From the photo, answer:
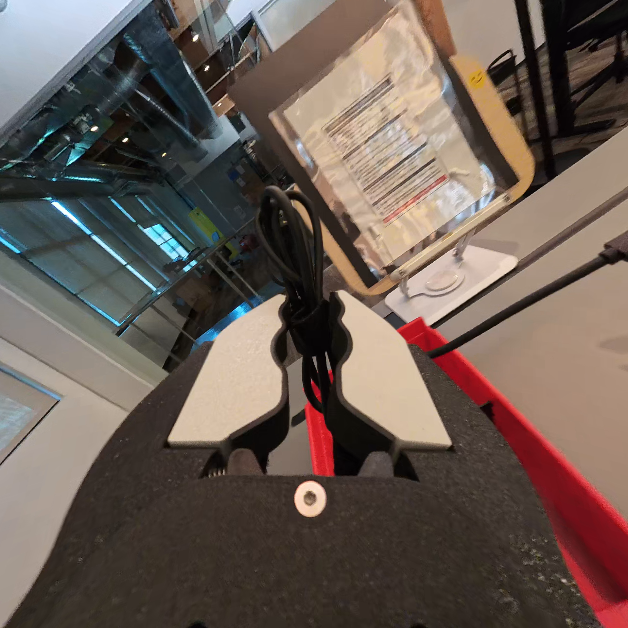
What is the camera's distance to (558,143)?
201.0 centimetres

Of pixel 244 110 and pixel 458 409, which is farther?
pixel 244 110

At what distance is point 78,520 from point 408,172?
1.601 feet

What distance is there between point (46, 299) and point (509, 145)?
3.672 m

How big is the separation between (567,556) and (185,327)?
5.289 metres

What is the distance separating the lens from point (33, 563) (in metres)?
1.715

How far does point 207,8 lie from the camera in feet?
7.615

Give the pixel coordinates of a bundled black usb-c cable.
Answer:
(303, 326)

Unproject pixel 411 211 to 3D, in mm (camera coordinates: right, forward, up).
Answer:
(157, 423, 165)

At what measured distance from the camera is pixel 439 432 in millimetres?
65

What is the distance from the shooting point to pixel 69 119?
2759mm

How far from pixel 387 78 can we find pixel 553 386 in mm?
475

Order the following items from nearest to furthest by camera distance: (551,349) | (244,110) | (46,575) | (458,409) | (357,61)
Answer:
(46,575), (458,409), (551,349), (357,61), (244,110)

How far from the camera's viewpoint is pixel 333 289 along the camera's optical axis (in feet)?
8.188

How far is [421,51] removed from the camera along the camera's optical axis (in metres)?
0.380

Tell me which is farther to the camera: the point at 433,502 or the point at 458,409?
the point at 458,409

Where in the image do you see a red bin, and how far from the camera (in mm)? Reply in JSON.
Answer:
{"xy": [553, 479], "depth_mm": 221}

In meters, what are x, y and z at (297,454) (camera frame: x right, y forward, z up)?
(-0.030, 0.463, -0.247)

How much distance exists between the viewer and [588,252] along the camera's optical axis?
1.367ft
